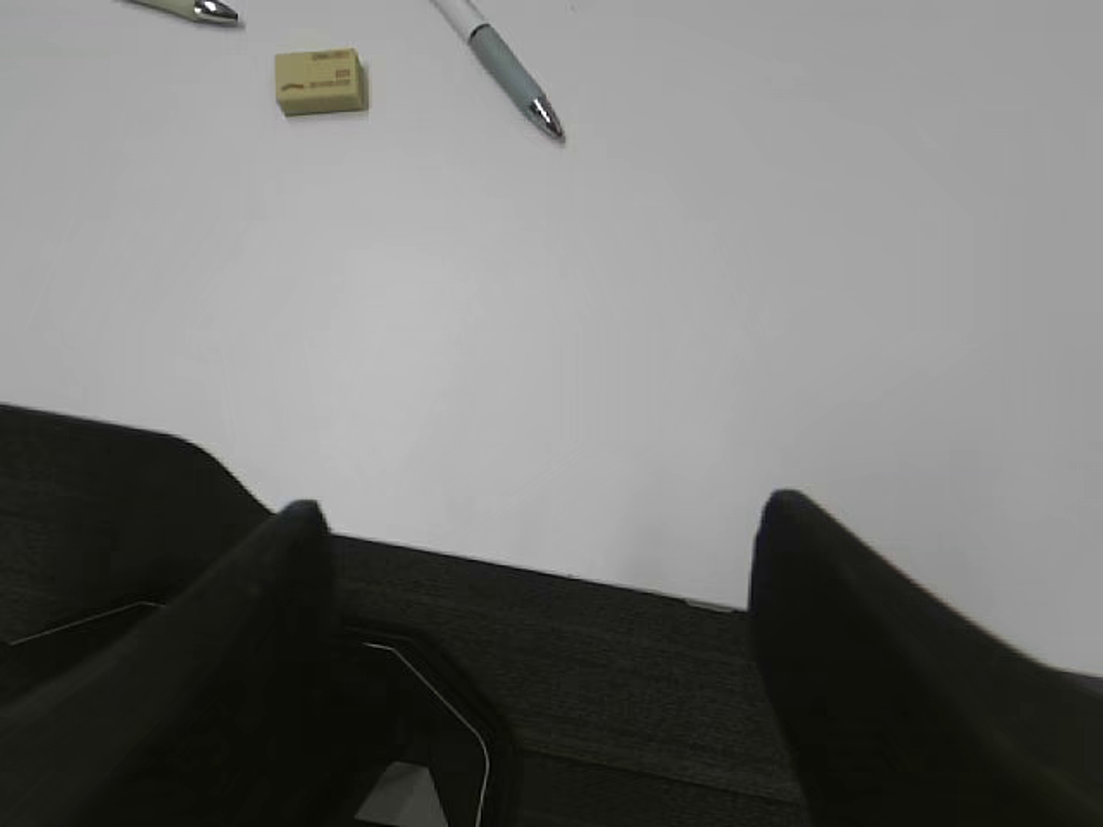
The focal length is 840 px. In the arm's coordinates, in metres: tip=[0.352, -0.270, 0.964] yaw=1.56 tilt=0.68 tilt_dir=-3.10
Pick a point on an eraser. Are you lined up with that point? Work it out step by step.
Eraser: pixel (323, 81)
Going straight down, the gripper lands at: (558, 585)
Offset right in the image ~ -0.089 m
Offset up in the image ~ 0.189 m
Image right, in the arm's axes = (cos(yaw), sin(yaw)) = (cos(1.56), sin(1.56)) = (0.011, 1.000)
Image up, in the arm's axes = (-sin(yaw), cos(yaw)) = (-1.000, 0.011)
Move = offset right * image right + offset up * image up = -0.089 * (0.011, 1.000) + 0.189 * (-1.000, 0.011) = (-0.190, -0.087) m
New position = tip + move = (0.352, -0.270) + (-0.190, -0.087) = (0.162, -0.357) m
Distance to move = sqrt((-0.190)**2 + (-0.087)**2) = 0.209 m
Lined up (within 0.02 m)? 0.209 >= 0.02, so no
